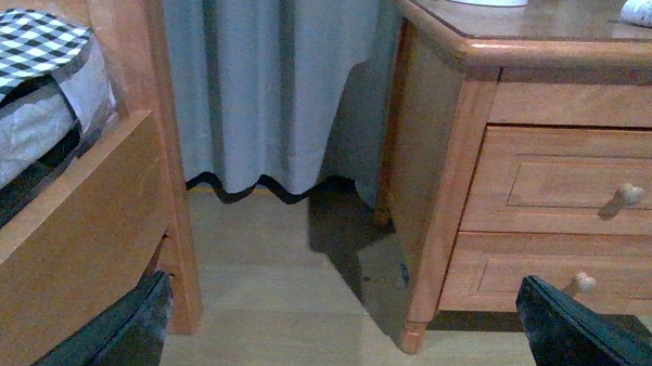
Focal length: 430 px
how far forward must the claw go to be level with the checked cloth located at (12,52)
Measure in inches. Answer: ~11.8 in
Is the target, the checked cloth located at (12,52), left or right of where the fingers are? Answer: Left
